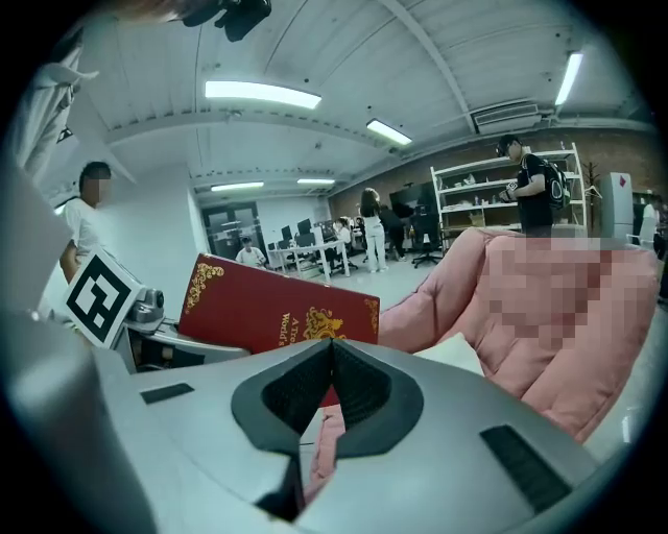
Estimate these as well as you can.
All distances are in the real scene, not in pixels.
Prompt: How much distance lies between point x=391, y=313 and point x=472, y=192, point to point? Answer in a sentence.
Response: I get 12.5 feet.

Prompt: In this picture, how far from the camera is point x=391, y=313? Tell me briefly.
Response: Around 1.8 feet.

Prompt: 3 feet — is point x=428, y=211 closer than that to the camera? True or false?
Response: False

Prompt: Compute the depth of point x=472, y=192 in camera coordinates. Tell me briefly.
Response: About 8.4 feet from the camera.

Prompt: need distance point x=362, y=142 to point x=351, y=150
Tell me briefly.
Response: About 2.0 feet.

